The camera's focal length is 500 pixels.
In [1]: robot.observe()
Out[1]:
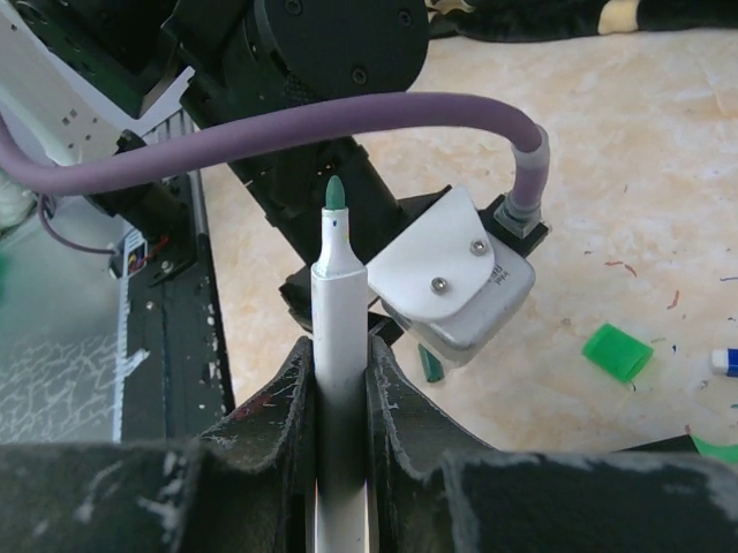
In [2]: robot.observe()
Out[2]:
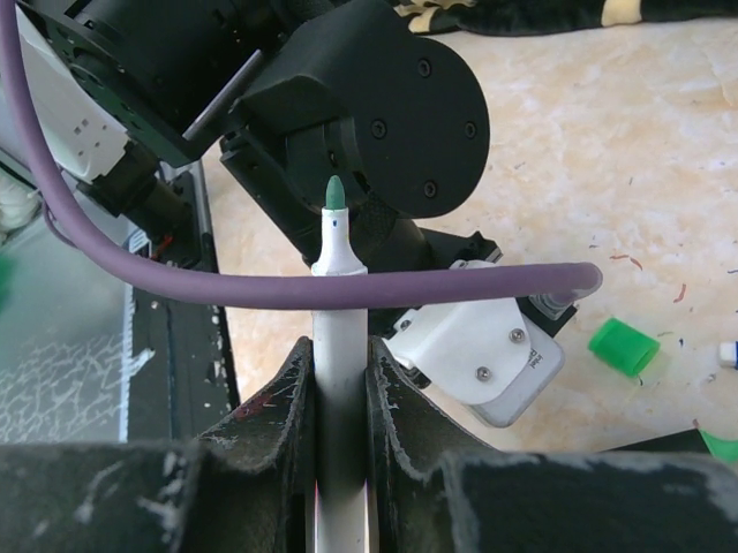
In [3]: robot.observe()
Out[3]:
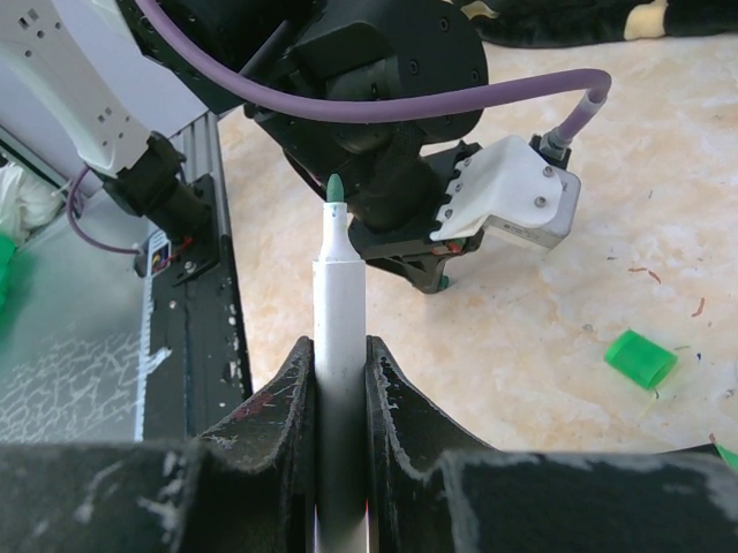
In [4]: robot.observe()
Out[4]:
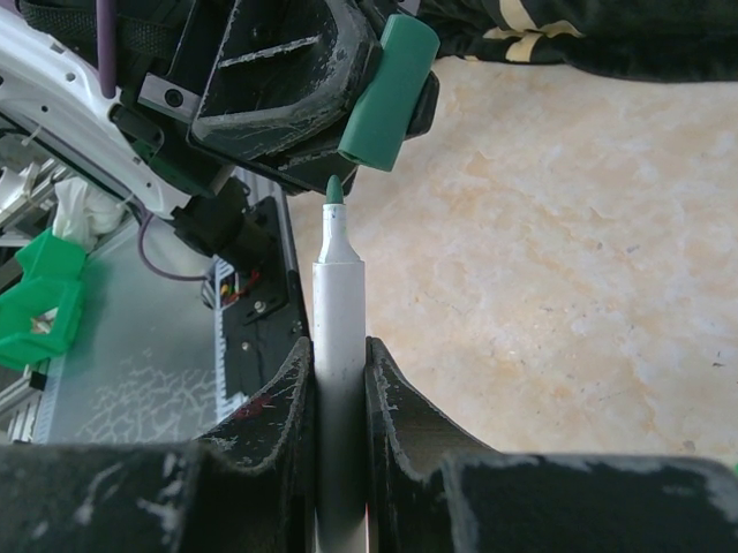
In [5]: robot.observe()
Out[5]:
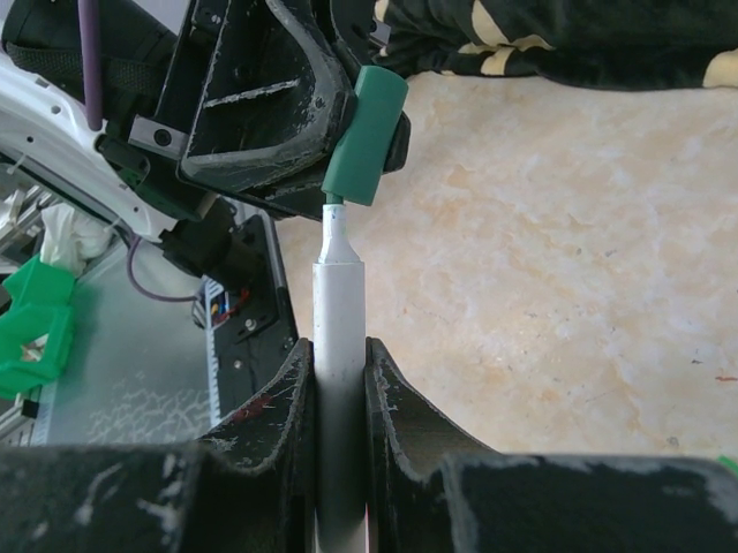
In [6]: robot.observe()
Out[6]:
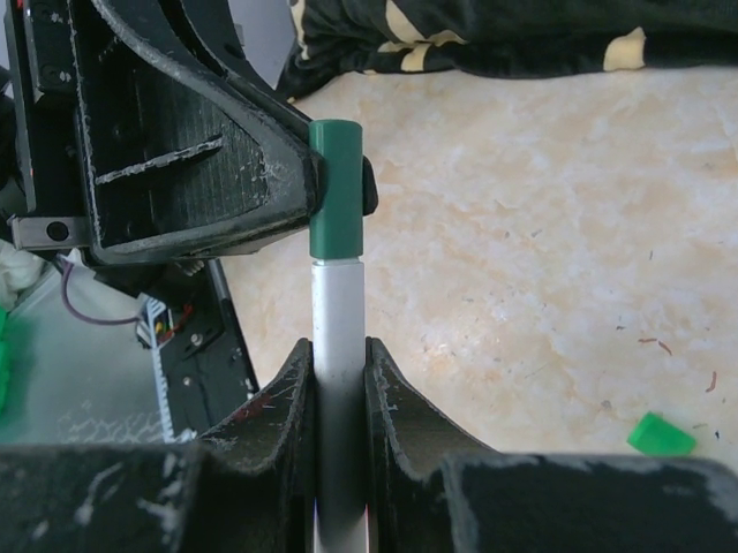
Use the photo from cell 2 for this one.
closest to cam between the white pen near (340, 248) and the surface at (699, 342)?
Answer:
The nearer one is the white pen near (340, 248).
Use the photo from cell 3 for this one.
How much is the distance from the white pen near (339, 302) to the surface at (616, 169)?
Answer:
Approximately 36.1 centimeters.
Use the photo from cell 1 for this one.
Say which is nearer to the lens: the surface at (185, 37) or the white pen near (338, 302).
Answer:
That's the white pen near (338, 302).
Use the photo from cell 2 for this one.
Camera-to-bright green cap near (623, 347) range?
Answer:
29.9 centimeters from the camera.
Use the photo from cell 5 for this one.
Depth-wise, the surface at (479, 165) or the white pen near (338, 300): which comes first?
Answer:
The white pen near (338, 300) is closer.
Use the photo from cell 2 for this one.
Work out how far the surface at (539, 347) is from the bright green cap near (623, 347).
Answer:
14.0 centimeters
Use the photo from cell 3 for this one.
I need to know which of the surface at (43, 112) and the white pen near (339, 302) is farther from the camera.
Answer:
That's the surface at (43, 112).
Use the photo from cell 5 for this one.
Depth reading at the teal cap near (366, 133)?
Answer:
11.6 centimeters from the camera.
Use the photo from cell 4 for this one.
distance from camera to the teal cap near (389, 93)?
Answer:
10.6 centimeters or so.
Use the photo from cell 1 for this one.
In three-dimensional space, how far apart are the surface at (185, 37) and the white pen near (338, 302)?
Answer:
Just about 12.6 centimeters.
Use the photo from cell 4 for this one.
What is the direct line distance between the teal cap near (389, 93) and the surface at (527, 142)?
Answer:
Somewhere around 45.1 centimeters.
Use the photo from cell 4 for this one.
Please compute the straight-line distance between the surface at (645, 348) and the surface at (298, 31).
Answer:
Around 33.2 centimeters, point to point.
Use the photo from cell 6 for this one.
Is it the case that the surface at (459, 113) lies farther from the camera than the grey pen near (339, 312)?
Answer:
Yes.
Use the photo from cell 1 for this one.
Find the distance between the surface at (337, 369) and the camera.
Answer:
I'd estimate 11.3 centimeters.
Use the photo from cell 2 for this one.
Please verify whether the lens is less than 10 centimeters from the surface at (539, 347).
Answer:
No.
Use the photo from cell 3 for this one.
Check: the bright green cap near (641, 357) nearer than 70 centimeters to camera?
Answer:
Yes.
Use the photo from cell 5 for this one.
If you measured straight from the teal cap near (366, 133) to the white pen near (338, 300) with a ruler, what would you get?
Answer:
Around 3.9 centimeters, point to point.
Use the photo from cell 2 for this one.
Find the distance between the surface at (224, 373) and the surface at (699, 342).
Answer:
roughly 37.0 centimeters
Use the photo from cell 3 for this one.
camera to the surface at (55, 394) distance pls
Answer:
58.2 centimeters, roughly.
